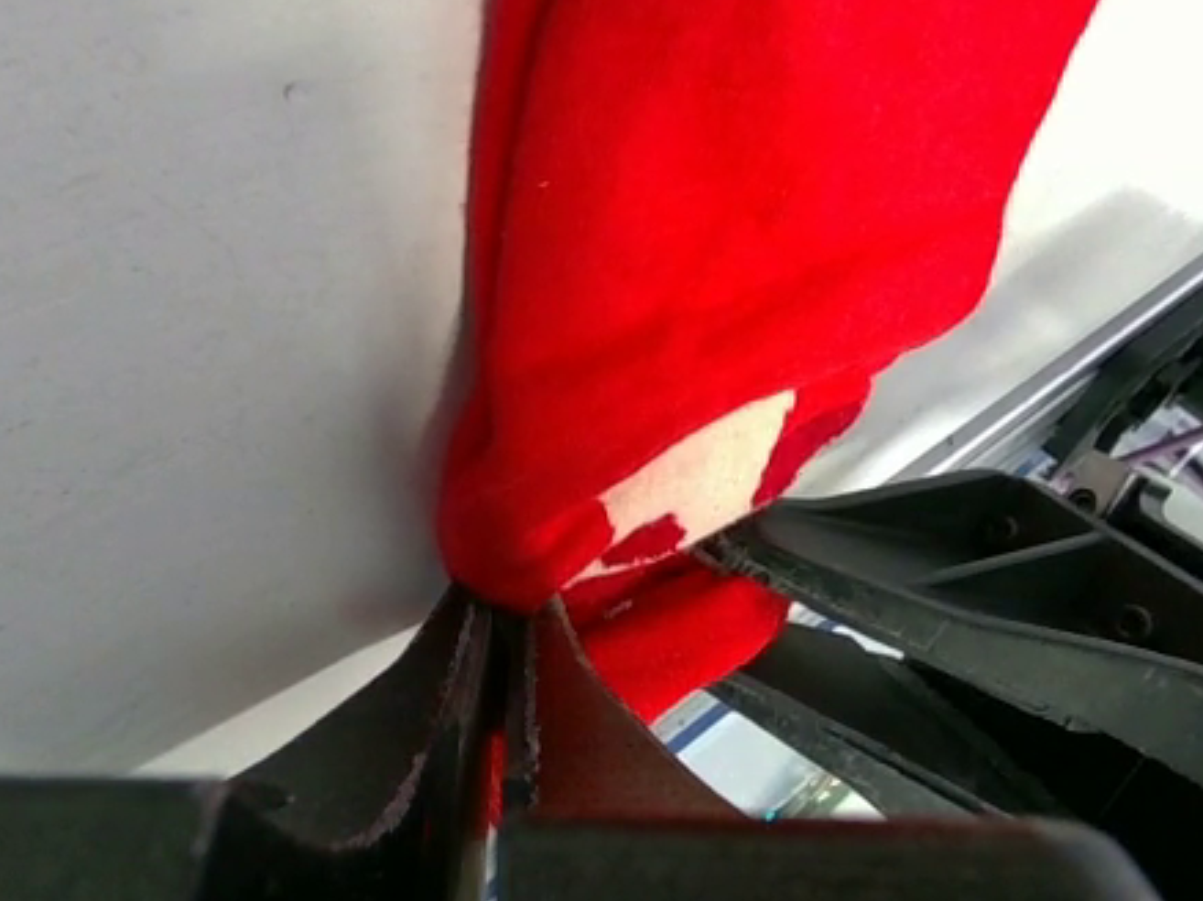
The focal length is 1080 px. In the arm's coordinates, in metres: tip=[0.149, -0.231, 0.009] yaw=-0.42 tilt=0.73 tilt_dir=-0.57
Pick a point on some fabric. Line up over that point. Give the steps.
Fabric: at (781, 34)
Going straight down, the gripper lands at: (477, 565)
Error right in the picture ~ 0.032 m
Error up in the picture ~ 0.076 m
Picture right, in the arm's axes = (cos(yaw), sin(yaw)) = (cos(-0.42), sin(-0.42)) = (0.913, -0.408)
Picture up, in the arm's axes = (-sin(yaw), cos(yaw)) = (0.408, 0.913)
Move = error right * picture right + error up * picture up = 0.032 * (0.913, -0.408) + 0.076 * (0.408, 0.913) = (0.060, 0.056) m
New position = tip + move = (0.149, -0.231) + (0.060, 0.056) = (0.209, -0.175) m
Length of the move = sqrt(0.060**2 + 0.056**2) = 0.082 m
Lined up to begin with (within 0.02 m)? 0.082 >= 0.02, so no
